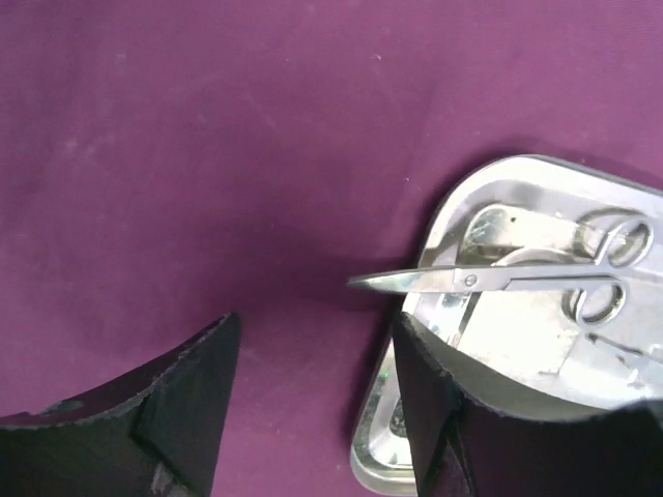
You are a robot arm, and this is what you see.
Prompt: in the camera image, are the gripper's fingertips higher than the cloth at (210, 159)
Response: No.

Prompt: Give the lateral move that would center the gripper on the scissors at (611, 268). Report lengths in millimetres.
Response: 128 millimetres to the right.

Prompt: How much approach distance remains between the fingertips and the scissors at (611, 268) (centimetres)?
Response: About 3.0 centimetres.

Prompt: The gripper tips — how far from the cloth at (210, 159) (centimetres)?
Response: About 6.6 centimetres.

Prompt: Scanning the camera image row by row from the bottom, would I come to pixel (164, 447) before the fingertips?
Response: Yes.

